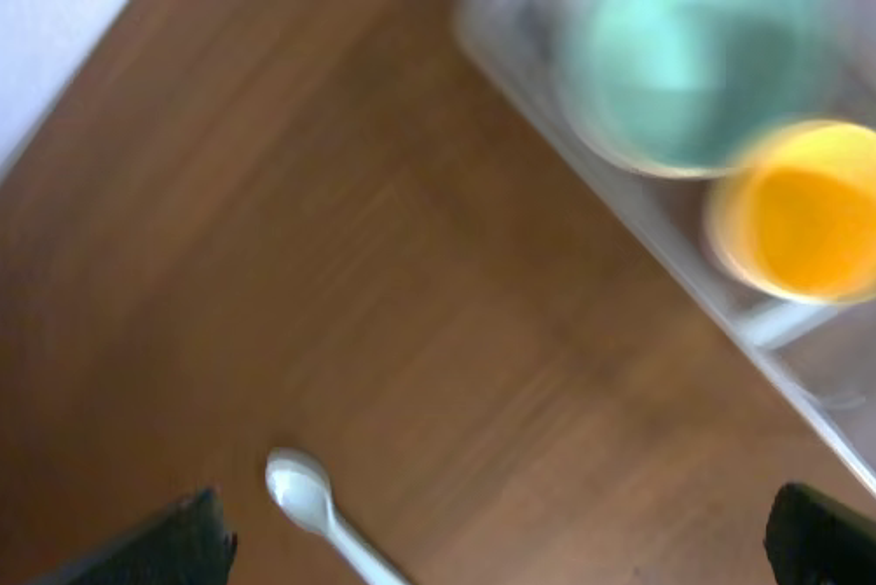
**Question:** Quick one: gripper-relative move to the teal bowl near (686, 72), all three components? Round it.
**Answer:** Right by 10 cm; up by 6 cm; forward by 28 cm.

